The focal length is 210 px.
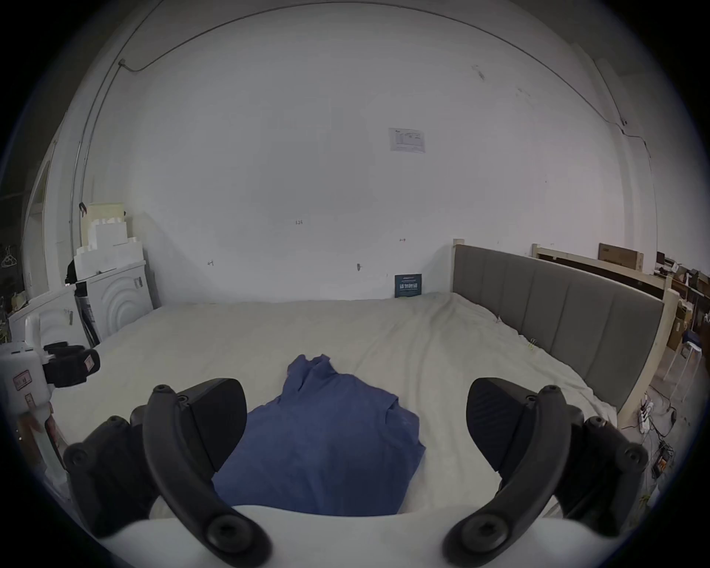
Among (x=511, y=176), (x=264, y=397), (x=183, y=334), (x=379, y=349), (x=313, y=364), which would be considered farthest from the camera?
(x=511, y=176)

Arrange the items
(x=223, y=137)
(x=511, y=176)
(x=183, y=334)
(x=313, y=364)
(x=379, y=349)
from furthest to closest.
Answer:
(x=511, y=176)
(x=223, y=137)
(x=183, y=334)
(x=379, y=349)
(x=313, y=364)

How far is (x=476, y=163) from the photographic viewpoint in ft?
3.653

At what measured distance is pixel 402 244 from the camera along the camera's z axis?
1236 millimetres

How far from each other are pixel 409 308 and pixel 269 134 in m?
1.311

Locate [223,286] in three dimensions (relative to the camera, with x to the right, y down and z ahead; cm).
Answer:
(-87.2, 1.2, 122.6)

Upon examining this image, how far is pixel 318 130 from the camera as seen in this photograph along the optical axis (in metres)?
1.029

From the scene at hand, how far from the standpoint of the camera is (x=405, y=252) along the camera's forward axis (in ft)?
4.096

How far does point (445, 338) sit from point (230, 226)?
131.2 centimetres

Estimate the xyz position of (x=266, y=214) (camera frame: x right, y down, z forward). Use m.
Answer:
(-0.529, -0.417, 1.141)

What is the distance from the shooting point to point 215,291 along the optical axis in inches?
48.41

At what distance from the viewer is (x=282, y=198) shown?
3.687 feet

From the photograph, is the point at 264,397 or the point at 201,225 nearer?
the point at 264,397

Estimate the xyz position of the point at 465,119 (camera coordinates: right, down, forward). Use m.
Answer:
(0.763, -1.137, 1.020)

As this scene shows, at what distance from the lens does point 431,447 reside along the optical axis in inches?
12.19

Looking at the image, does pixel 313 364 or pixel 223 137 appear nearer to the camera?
pixel 313 364

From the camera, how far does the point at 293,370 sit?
0.532 m

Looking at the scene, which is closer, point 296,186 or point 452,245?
point 296,186

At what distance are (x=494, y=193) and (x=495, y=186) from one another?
0.060 meters

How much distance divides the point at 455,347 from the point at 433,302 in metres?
0.461

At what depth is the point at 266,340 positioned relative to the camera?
73.5 centimetres

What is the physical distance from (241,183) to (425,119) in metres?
1.230

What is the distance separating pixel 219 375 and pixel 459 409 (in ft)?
2.169
